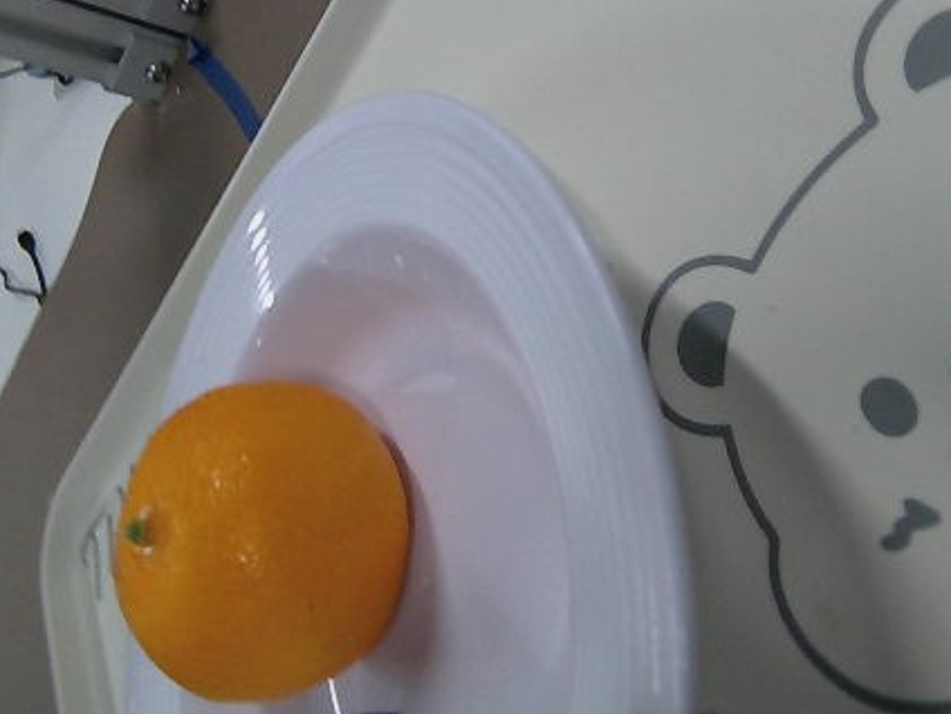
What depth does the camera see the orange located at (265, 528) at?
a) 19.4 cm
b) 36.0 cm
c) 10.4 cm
a) 19.4 cm
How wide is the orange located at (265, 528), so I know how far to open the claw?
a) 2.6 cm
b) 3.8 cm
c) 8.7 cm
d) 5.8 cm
d) 5.8 cm
